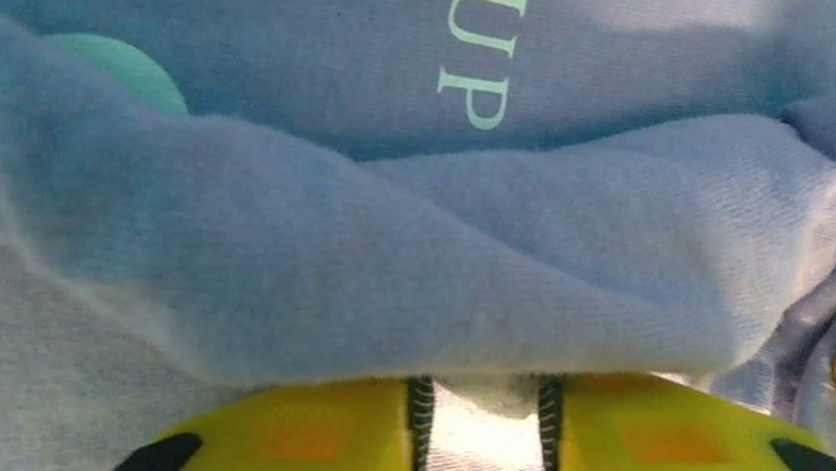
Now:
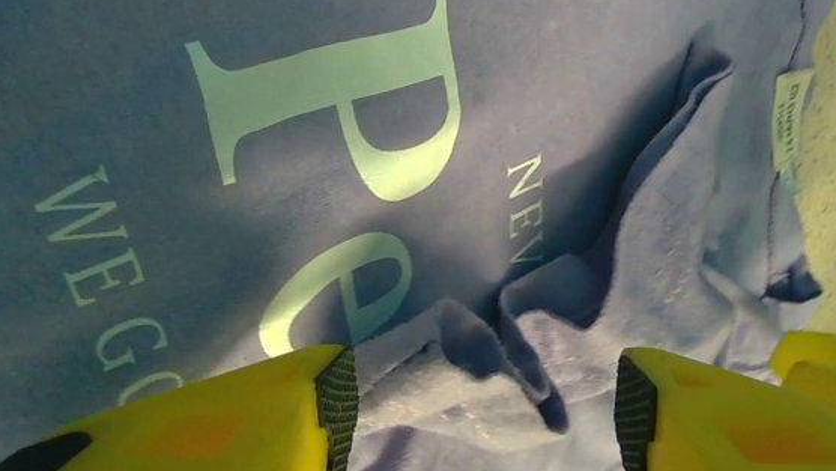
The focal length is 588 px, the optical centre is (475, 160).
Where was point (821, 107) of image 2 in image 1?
out of view
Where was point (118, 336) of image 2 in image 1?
moved
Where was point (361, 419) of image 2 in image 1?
moved
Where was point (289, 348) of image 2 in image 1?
moved
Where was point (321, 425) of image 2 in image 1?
on the gripper
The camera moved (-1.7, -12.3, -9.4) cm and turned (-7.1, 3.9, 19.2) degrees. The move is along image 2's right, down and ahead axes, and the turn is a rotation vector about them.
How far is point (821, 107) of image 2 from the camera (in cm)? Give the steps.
In image 1: out of view, so can't triangulate
Estimated depth: about 25.1 cm
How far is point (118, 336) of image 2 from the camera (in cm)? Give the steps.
In image 1: it moved, so can't triangulate
Estimated depth: about 8.5 cm
